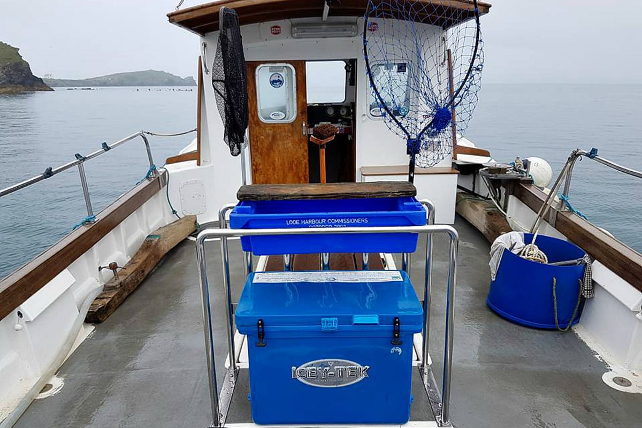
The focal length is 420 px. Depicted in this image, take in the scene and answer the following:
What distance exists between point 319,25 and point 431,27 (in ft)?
4.12

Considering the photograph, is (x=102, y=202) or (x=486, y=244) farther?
(x=102, y=202)

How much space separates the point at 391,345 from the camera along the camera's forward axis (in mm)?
1741

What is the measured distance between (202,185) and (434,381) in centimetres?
352

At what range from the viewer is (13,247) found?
9.05 meters

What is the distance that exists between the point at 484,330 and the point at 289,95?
3.37 meters

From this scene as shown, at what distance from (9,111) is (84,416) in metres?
49.8

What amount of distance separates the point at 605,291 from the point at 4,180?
17.2 m

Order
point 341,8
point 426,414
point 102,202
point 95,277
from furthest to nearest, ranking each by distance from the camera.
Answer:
point 102,202 > point 341,8 > point 95,277 > point 426,414

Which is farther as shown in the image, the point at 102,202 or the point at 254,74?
the point at 102,202

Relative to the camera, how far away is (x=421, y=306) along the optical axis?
175 centimetres

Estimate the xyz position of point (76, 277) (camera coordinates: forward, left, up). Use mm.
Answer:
(3035, 1750, -457)

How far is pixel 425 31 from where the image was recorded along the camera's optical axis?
4.74 m

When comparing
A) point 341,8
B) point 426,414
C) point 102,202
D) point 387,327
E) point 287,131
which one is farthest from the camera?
point 102,202

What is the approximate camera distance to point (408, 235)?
1782 millimetres

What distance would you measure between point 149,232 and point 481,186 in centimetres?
385

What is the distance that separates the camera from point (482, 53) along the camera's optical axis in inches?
110

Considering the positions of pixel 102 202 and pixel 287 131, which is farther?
pixel 102 202

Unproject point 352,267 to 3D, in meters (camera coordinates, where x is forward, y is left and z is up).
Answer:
(2.54, -0.19, -0.32)

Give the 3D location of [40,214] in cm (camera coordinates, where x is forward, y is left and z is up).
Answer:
(1112, 733, -2)

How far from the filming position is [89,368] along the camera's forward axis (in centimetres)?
254

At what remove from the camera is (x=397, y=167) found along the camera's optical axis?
16.6 feet

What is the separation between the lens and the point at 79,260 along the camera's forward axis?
3.09 meters
